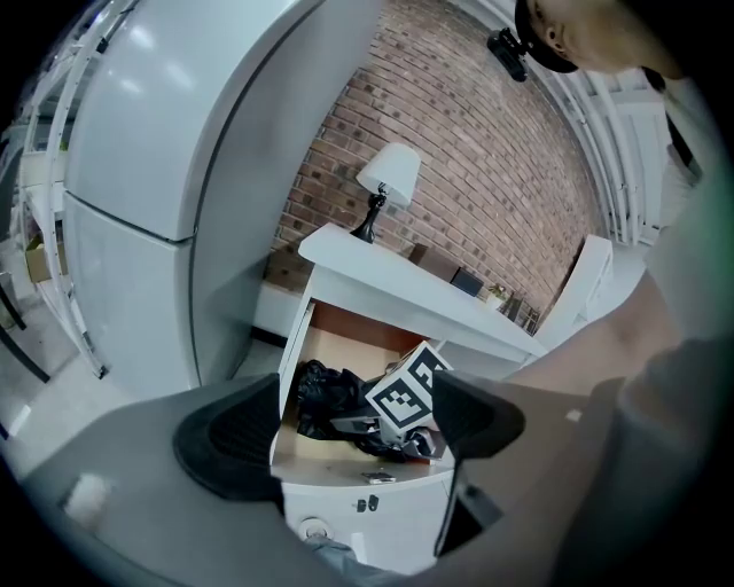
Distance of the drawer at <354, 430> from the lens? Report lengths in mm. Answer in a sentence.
The camera sees the drawer at <354, 430> at a depth of 226 millimeters.
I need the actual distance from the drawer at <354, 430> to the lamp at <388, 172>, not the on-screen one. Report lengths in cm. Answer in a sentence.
The distance of the drawer at <354, 430> from the lamp at <388, 172> is about 65.4 centimeters.
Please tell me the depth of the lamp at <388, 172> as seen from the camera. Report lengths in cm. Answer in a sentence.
From where the picture was taken, the lamp at <388, 172> is about 48.4 centimeters away.
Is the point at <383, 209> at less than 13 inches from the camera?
no
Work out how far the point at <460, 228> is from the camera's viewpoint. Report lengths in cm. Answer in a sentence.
Measured from the camera, the point at <460, 228> is 82.5 centimeters away.
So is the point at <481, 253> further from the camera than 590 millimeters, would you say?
yes
